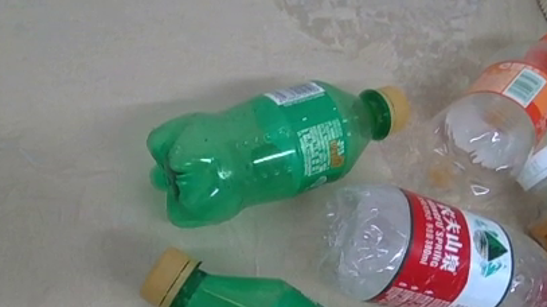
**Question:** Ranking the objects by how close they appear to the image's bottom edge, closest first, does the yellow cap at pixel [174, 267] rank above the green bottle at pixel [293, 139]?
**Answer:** yes

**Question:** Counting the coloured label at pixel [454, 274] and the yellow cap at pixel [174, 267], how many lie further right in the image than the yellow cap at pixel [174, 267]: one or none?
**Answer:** one

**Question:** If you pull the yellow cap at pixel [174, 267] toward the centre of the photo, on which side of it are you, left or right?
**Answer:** right

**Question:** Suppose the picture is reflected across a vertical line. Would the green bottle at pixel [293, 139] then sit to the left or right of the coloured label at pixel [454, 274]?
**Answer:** right

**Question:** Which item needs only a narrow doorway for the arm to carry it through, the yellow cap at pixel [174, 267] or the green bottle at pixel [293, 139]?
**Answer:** the yellow cap

